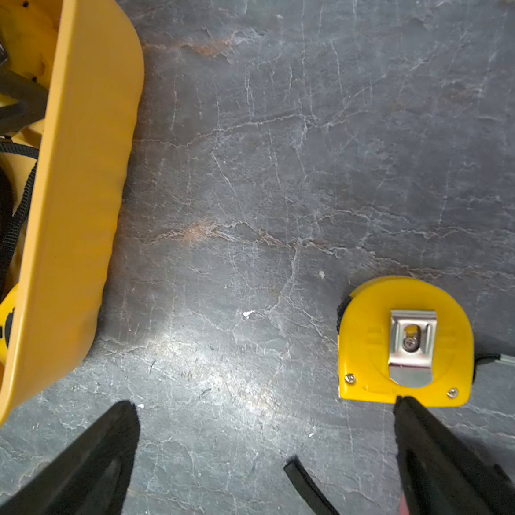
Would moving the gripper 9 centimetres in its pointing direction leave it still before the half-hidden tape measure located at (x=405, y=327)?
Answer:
No
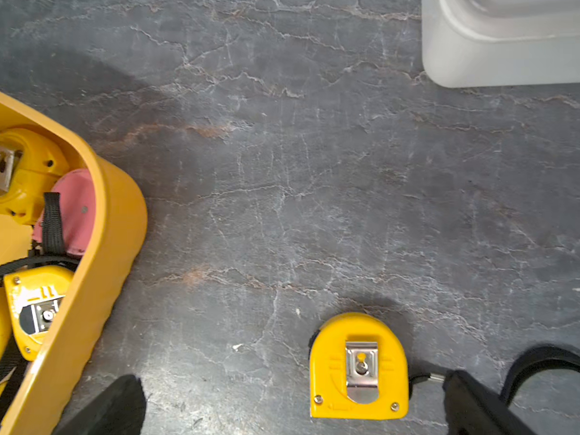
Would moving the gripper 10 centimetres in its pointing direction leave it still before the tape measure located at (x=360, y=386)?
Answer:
No
